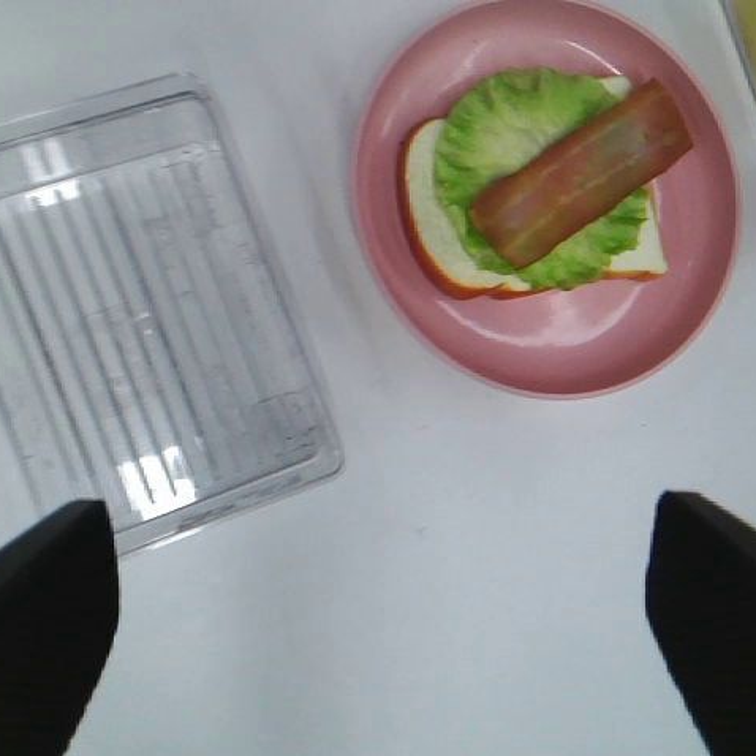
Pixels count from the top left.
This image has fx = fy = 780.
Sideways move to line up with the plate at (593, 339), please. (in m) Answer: 0.120 m to the right, approximately.
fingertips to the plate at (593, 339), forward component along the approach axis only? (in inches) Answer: 11.7 in or so.
